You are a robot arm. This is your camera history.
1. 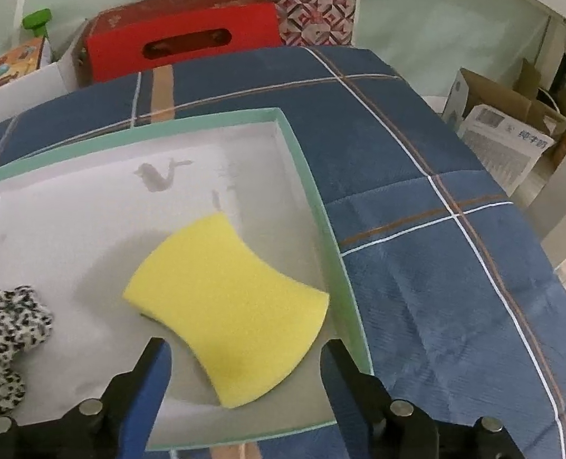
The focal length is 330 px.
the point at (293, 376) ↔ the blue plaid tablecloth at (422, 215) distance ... 15.1 centimetres
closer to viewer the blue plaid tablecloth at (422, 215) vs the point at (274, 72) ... the blue plaid tablecloth at (422, 215)
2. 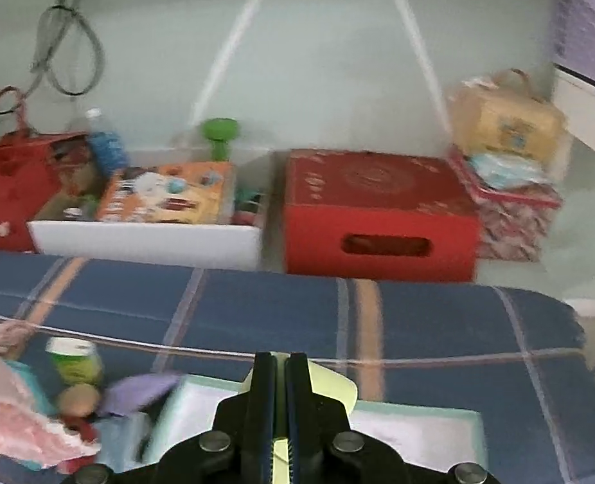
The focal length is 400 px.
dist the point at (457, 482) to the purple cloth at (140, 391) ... 34.2 centimetres
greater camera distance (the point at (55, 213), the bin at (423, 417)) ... the point at (55, 213)
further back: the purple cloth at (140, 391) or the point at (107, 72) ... the point at (107, 72)
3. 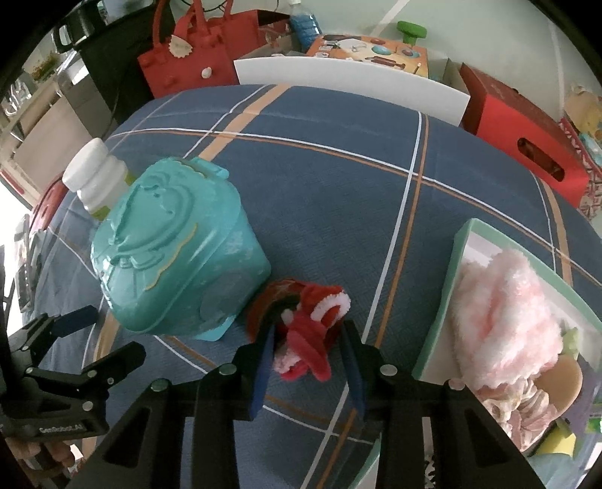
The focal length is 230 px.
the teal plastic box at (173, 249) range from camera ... 7.8 centimetres
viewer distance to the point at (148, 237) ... 7.9 centimetres
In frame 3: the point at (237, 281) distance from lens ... 12.2 centimetres
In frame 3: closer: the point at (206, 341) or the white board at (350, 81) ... the point at (206, 341)
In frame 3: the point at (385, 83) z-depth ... 25.1 centimetres
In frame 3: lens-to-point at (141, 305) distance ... 7.2 centimetres
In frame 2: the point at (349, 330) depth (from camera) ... 46.2 centimetres
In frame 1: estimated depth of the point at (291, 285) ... 16.3 centimetres
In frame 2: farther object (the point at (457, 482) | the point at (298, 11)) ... the point at (298, 11)
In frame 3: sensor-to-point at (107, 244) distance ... 8.5 centimetres
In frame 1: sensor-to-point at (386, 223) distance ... 22.5 centimetres
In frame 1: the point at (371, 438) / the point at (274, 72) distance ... 38.6 centimetres
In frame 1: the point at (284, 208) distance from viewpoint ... 23.0 centimetres
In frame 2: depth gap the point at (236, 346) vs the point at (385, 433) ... 9.1 centimetres
